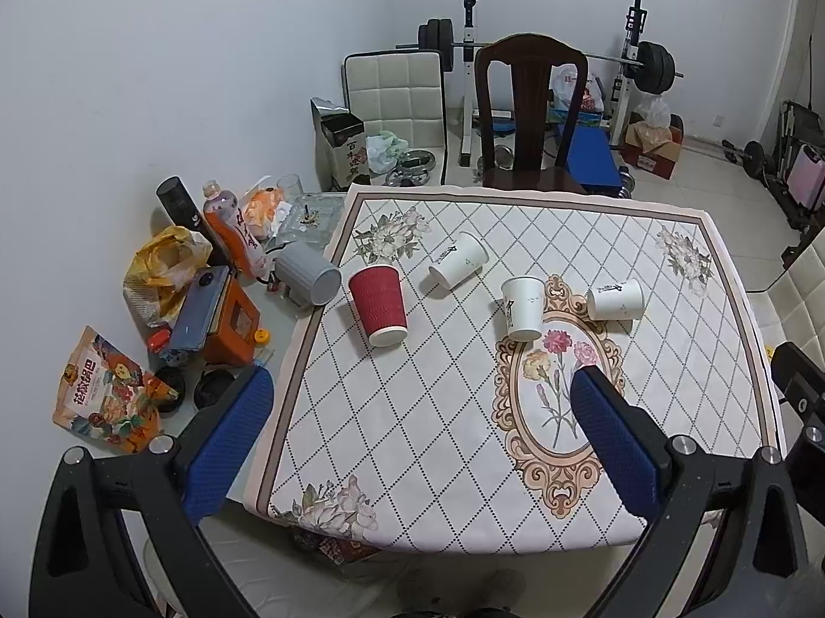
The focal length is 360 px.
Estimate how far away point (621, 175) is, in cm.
186.7
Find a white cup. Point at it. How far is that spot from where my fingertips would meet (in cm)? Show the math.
Where the fingertips would meet: at (419, 355), depth ≈ 13.1 cm
White cup: at (523, 294), depth ≈ 55.4 cm
Forward = object depth - fingertip depth = 55.4 - 13.1 = 42.3 cm
Right of the fingertips ≈ 16.3 cm
Down from the fingertips ≈ 1.7 cm
Total distance = √(forward² + right² + down²) = √(42.3² + 16.3² + 1.7²) = 45.4 cm
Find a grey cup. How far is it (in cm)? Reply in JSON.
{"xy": [314, 278], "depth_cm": 59.6}
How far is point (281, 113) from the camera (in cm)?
96.5
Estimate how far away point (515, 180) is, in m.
1.41
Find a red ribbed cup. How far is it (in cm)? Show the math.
Position in the image: (375, 286)
Opposite edges: (371, 266), (384, 345)
Span in pixels = √((384 - 371)² + (345 - 266)²) = 80 px
Actual span ≈ 12.8 cm
Distance from the camera = focal length × actual span / span in pixels = 360 × 12.8 / 80 = 57.6 cm
